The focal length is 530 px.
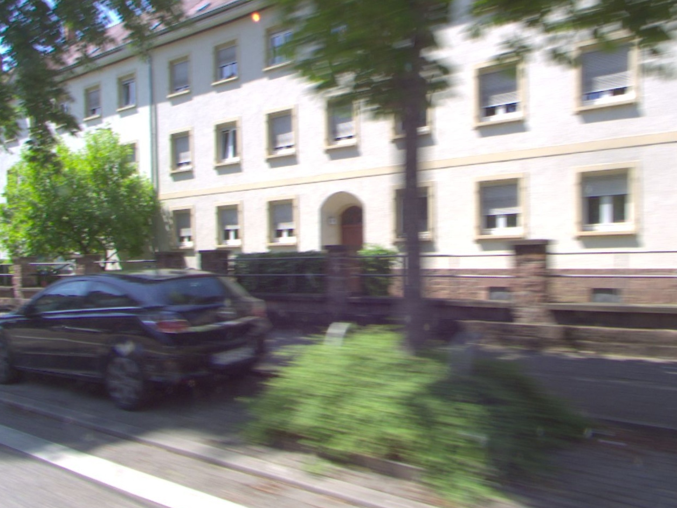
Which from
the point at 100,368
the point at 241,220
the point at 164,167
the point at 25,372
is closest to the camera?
the point at 100,368

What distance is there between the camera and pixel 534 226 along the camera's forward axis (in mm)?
13498

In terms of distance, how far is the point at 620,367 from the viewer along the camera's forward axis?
6.14 meters

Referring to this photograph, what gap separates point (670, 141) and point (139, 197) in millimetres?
19293

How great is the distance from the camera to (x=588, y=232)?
1281 cm

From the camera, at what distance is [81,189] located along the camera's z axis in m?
20.6

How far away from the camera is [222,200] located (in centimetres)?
2085

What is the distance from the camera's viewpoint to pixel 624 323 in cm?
687

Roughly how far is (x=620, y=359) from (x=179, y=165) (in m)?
19.8

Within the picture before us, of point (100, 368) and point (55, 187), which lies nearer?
point (100, 368)

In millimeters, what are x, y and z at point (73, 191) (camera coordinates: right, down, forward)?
(-9852, -2236, 20979)

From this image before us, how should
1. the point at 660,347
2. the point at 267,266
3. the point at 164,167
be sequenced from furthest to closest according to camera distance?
the point at 164,167 > the point at 267,266 > the point at 660,347

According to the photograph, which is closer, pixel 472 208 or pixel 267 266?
pixel 267 266

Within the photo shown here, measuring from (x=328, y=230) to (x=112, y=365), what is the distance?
12624mm

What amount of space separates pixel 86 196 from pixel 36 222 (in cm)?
199

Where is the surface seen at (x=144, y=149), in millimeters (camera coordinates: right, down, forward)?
(-8274, -4308, 23910)

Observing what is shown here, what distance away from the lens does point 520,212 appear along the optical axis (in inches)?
544

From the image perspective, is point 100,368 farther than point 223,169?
No

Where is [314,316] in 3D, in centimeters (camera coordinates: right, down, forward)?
(-44, 115, 1014)

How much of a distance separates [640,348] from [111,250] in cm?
2369

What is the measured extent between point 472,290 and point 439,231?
194 cm

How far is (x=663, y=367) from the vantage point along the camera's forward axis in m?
6.09

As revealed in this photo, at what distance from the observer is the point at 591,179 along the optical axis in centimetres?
1279
